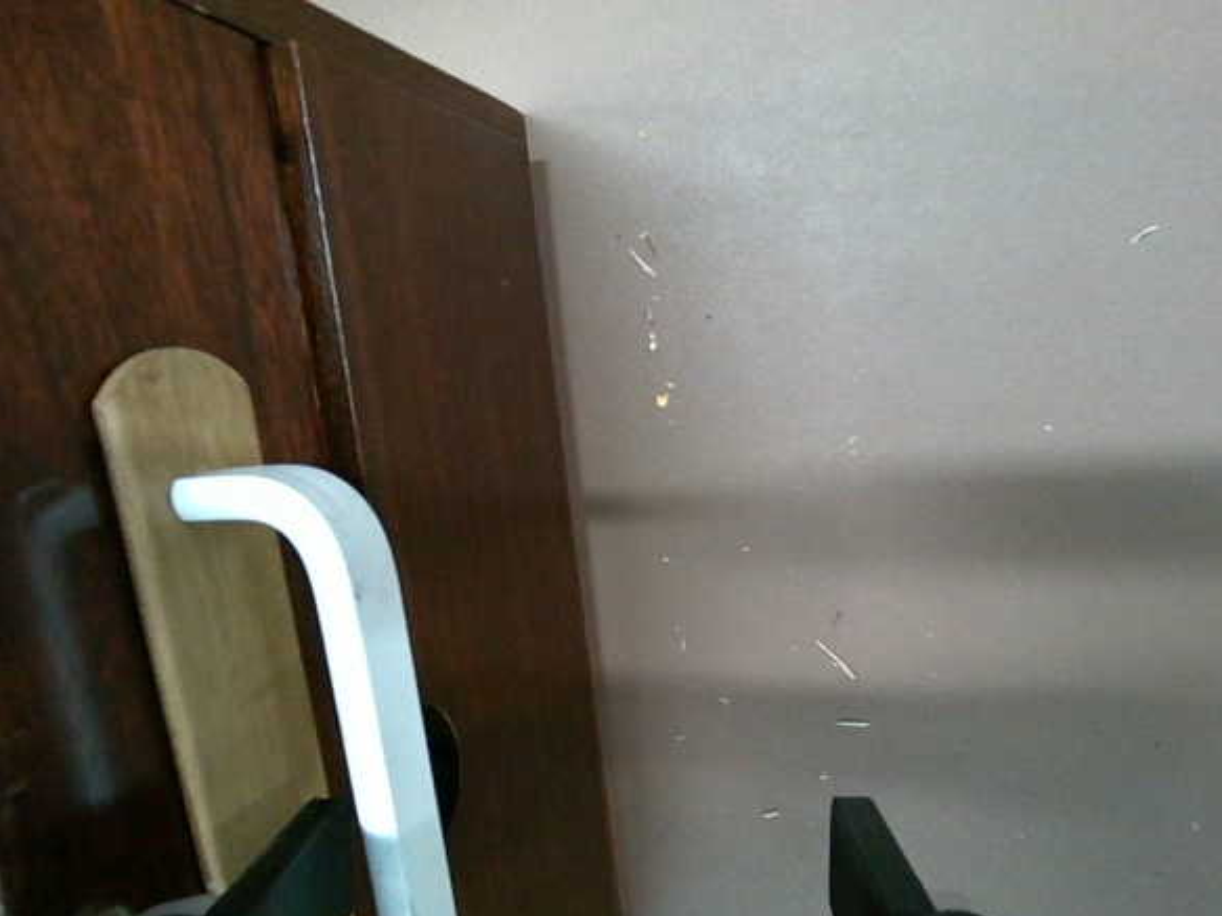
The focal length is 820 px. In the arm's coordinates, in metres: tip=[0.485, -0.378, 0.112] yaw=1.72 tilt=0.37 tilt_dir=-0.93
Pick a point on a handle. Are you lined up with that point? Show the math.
Handle: pixel (353, 629)
Going straight down, the gripper lands at: (727, 606)
Offset right in the picture ≈ -0.027 m
Offset up in the picture ≈ 0.052 m (as if seen from straight overhead; perspective puts the point's pixel below the landing spot)
Picture right, in the arm's axes = (cos(yaw), sin(yaw)) = (cos(1.72), sin(1.72)) = (-0.149, 0.989)
Picture up, in the arm's axes = (-sin(yaw), cos(yaw)) = (-0.989, -0.149)
Move = offset right * picture right + offset up * picture up = -0.027 * (-0.149, 0.989) + 0.052 * (-0.989, -0.149) = (-0.047, -0.034) m
Target = tip + move = (0.485, -0.378) + (-0.047, -0.034) = (0.438, -0.412) m
Distance to move = sqrt((-0.047)^2 + (-0.034)^2) = 0.058 m
Lined up (within 0.02 m)? 0.058 >= 0.02, so no
